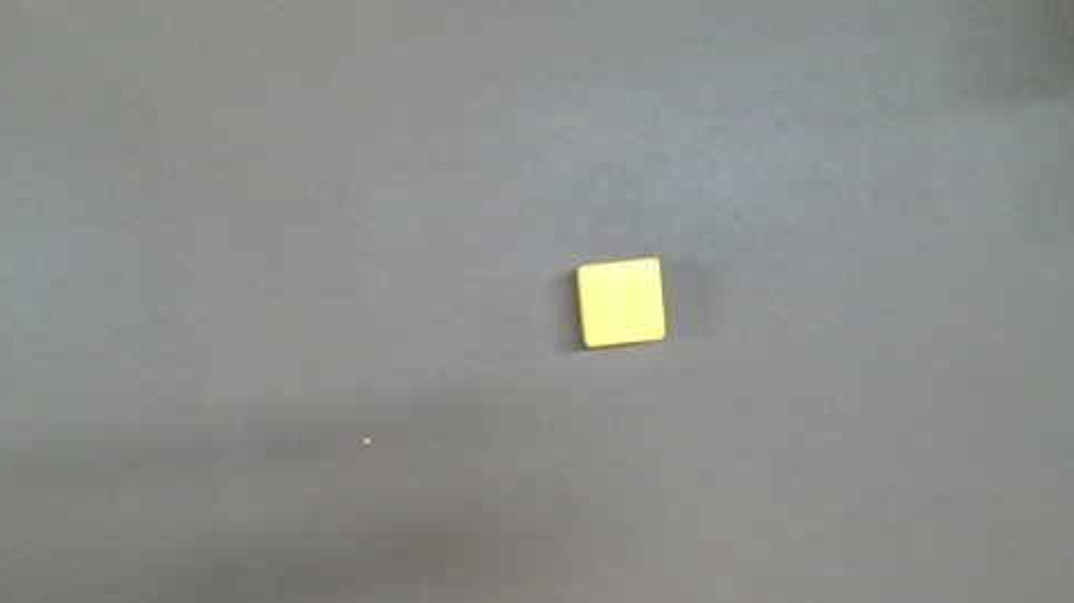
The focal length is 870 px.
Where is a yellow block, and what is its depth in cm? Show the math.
Pixel: (620, 302)
Edges: (575, 308), (665, 298)
Size in pixels = √((665 − 575)² + (308 − 298)²) = 91 px
Actual size ≈ 5.4 cm
Depth = focal length × actual size ÷ size in pixels = 870 × 5.4 ÷ 91 = 51.6 cm
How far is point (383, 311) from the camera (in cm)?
58.4
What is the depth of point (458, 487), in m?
0.602
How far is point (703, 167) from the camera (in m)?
0.561
